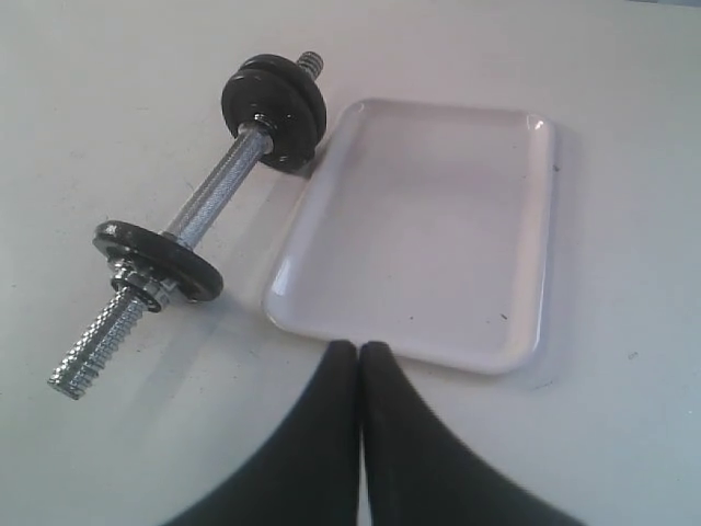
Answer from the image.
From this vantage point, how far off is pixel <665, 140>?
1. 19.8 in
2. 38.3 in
1
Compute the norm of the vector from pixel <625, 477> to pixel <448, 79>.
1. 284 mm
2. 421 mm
2
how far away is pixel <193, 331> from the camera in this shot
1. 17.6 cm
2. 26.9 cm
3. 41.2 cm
3
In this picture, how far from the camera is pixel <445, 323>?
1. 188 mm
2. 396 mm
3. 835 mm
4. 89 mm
2
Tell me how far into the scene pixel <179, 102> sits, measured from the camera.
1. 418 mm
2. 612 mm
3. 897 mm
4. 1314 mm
2
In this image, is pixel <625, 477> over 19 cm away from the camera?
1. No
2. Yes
2
